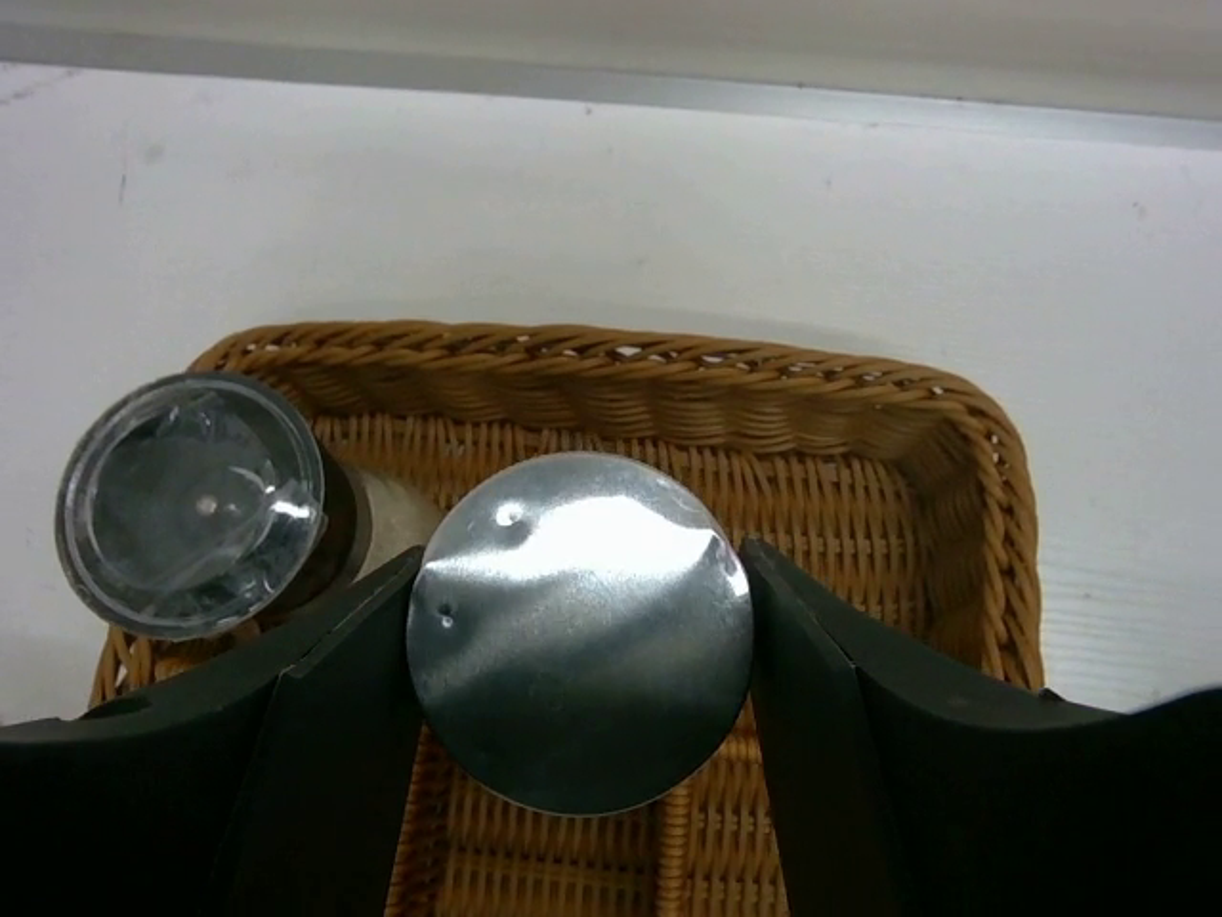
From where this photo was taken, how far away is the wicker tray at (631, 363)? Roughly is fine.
~26 centimetres.
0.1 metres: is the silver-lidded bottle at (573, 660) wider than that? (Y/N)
N.
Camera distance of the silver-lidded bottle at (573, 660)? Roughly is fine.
~12 centimetres.
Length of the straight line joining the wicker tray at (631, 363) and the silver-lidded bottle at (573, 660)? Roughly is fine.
~15 centimetres.
